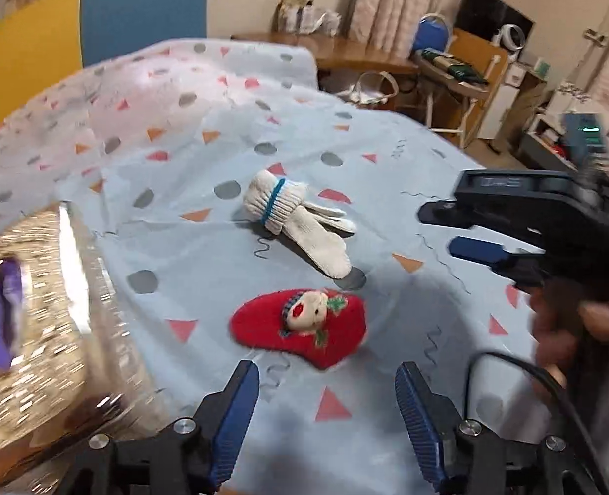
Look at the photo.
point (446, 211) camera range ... 19.6cm.
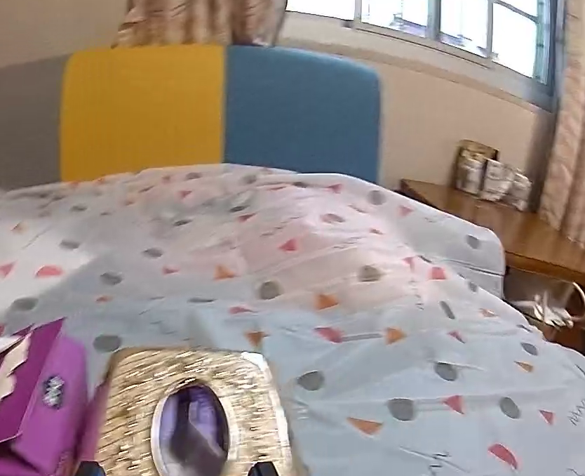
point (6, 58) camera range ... 102.7cm.
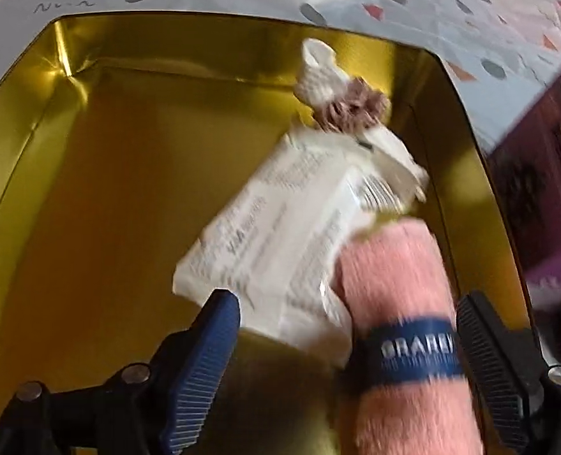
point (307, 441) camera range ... 15.5cm.
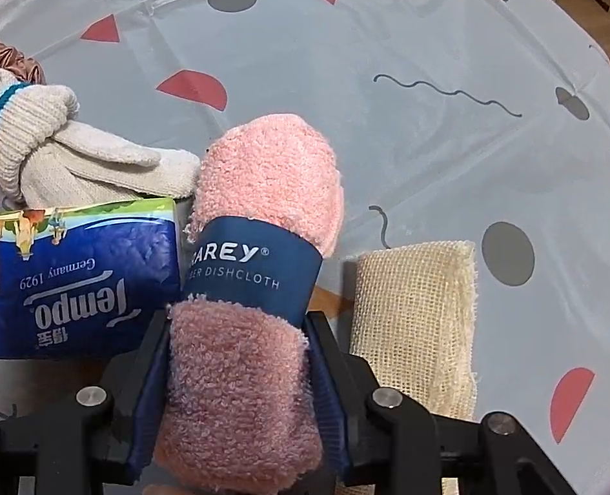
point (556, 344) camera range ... 15.7cm.
